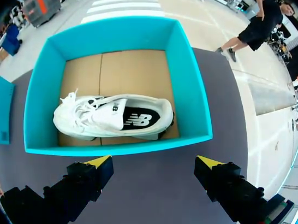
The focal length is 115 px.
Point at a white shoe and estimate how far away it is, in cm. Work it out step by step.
Position in the image: (114, 117)
Edge pixels: (112, 137), (114, 95)
Span in pixels = sqrt((114 - 112)^2 + (137 - 95)^2) = 42 px
True span: about 7.2 cm
Depth = focal length * true span / span in pixels = 115 * 7.2 / 42 = 19.7 cm
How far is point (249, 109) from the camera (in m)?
1.377
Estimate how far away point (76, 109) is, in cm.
19.6
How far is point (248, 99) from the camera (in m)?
1.412
